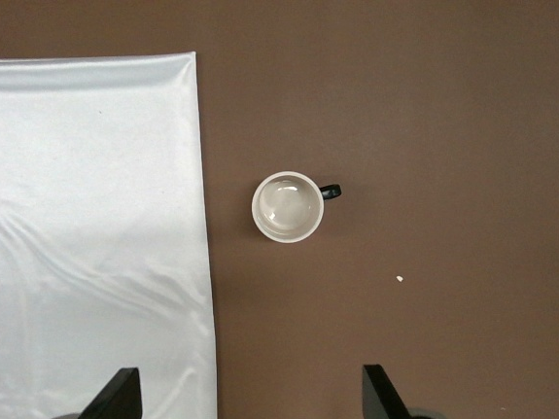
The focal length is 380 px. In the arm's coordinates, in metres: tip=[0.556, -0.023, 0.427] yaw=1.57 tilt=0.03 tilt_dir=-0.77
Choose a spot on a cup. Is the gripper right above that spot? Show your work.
Cup: pixel (289, 201)
Spot straight below the gripper: (273, 235)
Error right in the image ≈ 0.025 m
Error up in the image ≈ 0.053 m
Image right, in the arm's axes = (cos(yaw), sin(yaw)) = (cos(1.57), sin(1.57)) = (0.001, 1.000)
Image up, in the arm's axes = (-sin(yaw), cos(yaw)) = (-1.000, 0.001)
Move = error right × image right + error up × image up = 0.025 × (0.001, 1.000) + 0.053 × (-1.000, 0.001) = (-0.053, 0.025) m
New position = tip + move = (0.556, -0.023) + (-0.053, 0.025) = (0.503, 0.002) m
Distance to move = √((-0.053)² + 0.025²) = 0.059 m
Lined up (within 0.02 m)? 0.059 ≥ 0.02, so no
